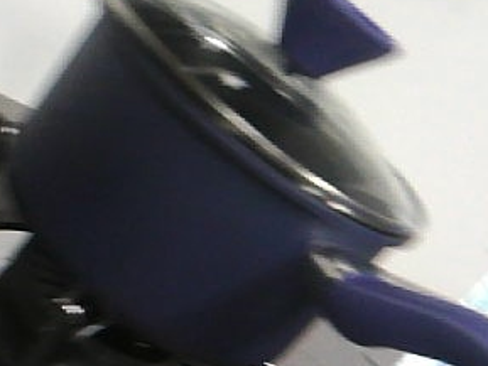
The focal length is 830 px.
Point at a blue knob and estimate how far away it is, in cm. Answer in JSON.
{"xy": [328, 27], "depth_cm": 32.2}
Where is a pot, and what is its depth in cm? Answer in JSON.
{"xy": [178, 223], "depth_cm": 28.8}
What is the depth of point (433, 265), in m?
0.880
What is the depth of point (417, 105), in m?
0.729
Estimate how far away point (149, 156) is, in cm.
28.7
